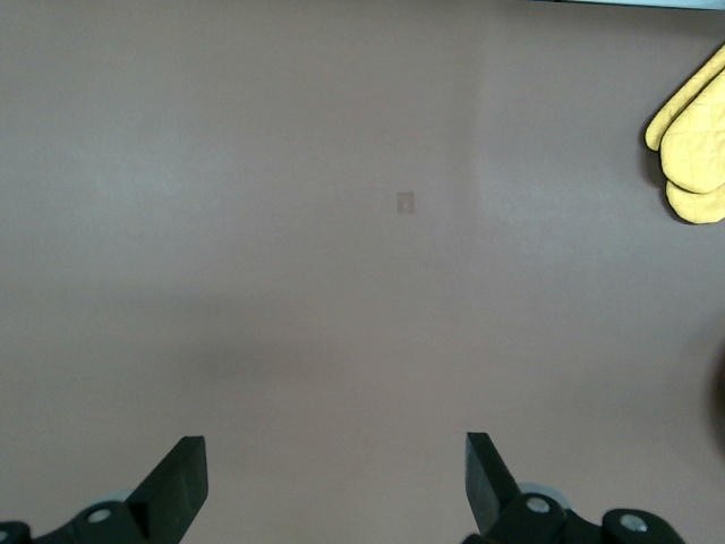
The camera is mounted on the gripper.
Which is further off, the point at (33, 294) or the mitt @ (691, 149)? point at (33, 294)
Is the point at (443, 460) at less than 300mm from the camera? No.
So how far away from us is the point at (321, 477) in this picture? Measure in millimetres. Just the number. 637
